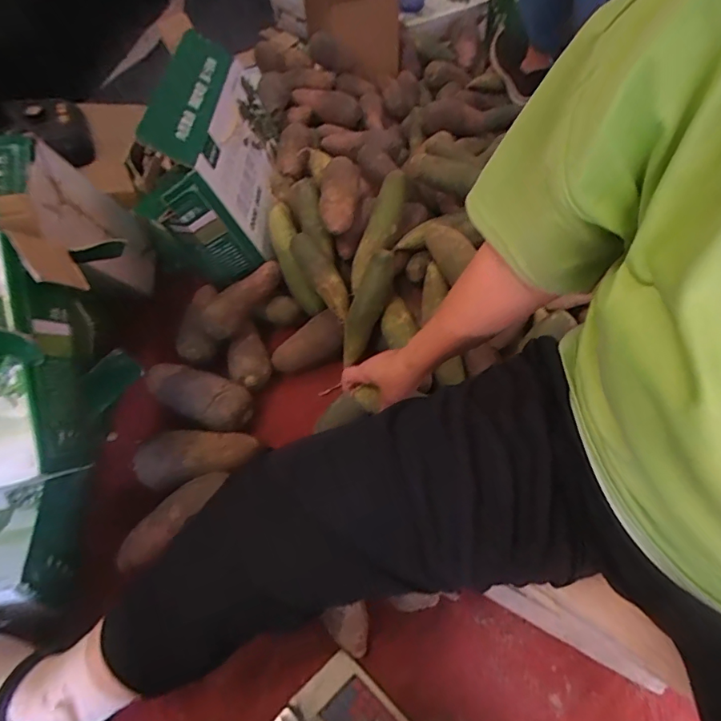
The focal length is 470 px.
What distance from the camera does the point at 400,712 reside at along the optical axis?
52.7 cm

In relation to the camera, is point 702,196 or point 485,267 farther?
point 485,267

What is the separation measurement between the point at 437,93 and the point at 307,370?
97.8 centimetres

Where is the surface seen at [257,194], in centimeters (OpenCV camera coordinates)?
(-19.7, -31.8, 89.9)

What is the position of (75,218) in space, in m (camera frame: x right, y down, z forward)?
(-0.422, -0.211, 0.696)

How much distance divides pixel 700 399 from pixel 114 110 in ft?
4.02

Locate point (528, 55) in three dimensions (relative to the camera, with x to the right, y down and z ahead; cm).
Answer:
(46.9, -85.1, 131.1)

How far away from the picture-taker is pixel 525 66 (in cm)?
131.2

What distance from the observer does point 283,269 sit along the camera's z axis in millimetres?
860

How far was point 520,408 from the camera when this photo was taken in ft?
1.24

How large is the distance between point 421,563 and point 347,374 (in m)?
0.33

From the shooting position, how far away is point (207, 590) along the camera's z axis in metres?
0.35

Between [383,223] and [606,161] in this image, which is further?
[383,223]

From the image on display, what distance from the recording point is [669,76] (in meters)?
0.20

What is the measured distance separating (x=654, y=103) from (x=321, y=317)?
2.142ft

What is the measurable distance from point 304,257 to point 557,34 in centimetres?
85.8

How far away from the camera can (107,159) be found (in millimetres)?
1042

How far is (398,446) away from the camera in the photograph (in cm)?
37.1

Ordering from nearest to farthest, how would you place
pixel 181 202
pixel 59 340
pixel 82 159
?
pixel 59 340, pixel 181 202, pixel 82 159

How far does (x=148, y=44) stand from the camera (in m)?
1.50

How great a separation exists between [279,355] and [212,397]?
0.14m

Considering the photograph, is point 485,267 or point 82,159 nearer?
point 485,267

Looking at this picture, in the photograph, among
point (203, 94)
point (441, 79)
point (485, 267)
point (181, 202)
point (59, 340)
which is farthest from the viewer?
point (441, 79)
